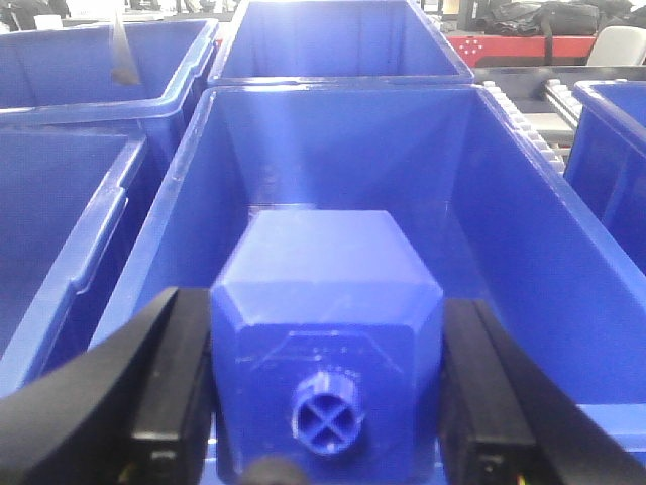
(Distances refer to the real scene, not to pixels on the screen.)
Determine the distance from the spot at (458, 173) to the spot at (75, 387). 63.4 centimetres
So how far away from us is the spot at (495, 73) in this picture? 110.5 centimetres
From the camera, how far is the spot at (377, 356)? 8.2 centimetres
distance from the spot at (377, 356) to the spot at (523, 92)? 115.1 centimetres
